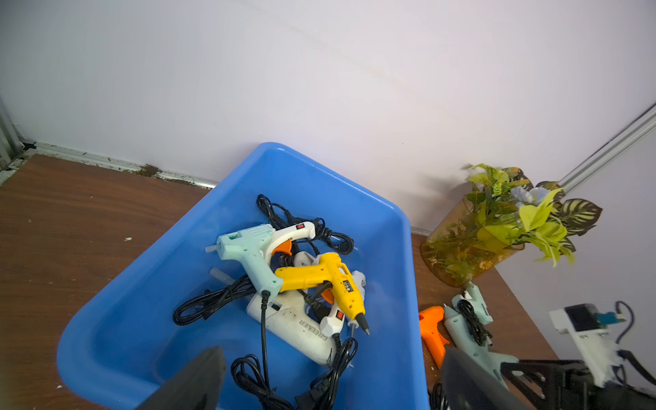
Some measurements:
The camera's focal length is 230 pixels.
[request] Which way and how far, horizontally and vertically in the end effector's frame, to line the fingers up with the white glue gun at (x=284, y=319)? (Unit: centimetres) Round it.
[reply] 6 cm left / 16 cm down
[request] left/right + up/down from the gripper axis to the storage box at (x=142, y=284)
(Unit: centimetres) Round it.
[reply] 16 cm left / 5 cm down
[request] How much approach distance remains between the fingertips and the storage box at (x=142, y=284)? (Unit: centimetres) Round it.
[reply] approximately 9 cm
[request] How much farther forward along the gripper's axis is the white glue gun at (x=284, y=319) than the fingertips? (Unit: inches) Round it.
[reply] approximately 6 in
